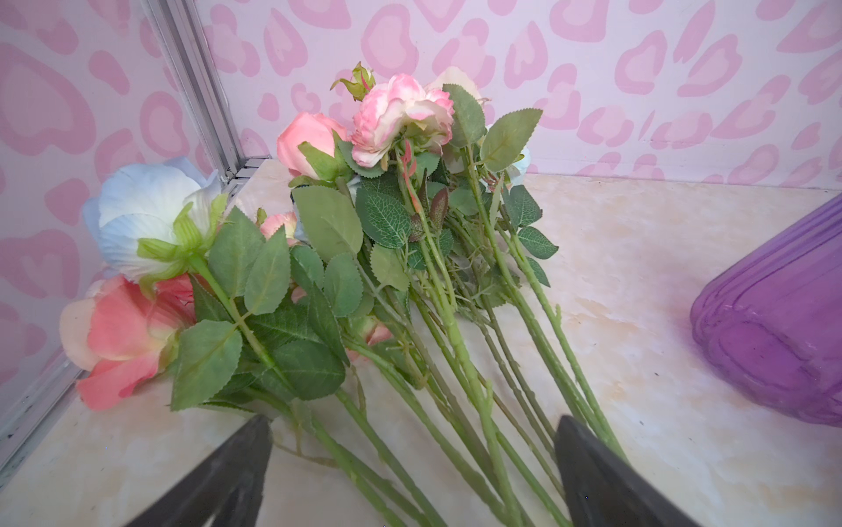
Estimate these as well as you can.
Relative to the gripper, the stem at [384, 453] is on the left.
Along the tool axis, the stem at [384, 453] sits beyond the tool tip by 0.038 m.
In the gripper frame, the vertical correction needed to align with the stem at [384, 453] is 0.072 m down.
